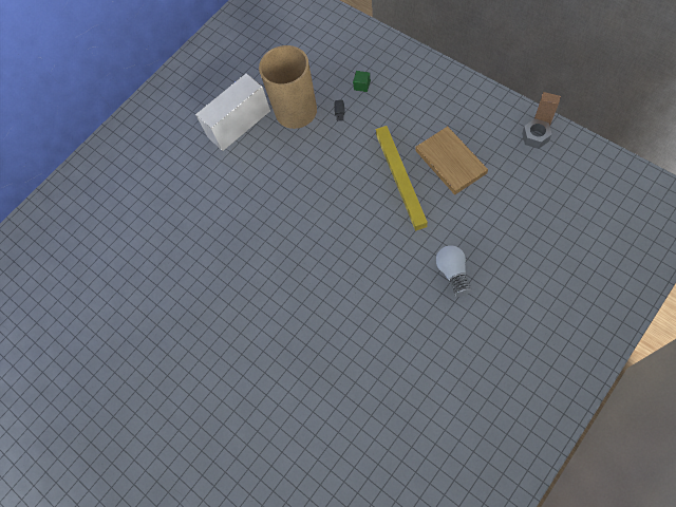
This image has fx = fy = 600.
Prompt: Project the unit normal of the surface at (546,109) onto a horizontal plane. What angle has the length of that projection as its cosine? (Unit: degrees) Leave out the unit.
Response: 0

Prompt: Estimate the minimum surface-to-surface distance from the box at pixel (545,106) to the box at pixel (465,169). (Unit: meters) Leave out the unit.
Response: 0.118

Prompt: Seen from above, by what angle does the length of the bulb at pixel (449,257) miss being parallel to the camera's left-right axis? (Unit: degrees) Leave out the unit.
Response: 74

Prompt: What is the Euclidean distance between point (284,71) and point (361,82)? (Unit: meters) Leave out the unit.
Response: 0.131

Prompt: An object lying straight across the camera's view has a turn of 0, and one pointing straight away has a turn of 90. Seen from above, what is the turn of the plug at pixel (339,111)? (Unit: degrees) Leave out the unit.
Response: 87

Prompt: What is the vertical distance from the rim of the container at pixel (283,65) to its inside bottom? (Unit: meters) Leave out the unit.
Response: 0.113

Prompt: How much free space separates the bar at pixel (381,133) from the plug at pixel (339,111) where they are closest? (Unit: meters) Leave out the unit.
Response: 0.062

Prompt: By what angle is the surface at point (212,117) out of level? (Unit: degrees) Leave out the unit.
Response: 1

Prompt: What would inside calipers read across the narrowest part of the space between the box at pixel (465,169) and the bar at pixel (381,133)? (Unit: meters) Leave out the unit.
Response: 0.031

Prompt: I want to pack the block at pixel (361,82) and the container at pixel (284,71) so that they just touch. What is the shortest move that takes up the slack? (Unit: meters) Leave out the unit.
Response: 0.069

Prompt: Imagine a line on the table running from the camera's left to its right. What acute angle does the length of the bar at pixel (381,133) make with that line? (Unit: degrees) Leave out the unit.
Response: 73

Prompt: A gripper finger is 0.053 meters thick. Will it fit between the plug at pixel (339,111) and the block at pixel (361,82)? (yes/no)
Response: no

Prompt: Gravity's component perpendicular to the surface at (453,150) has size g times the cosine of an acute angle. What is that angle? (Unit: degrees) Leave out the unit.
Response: 0

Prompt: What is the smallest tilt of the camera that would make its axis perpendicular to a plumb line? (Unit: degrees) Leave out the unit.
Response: 67

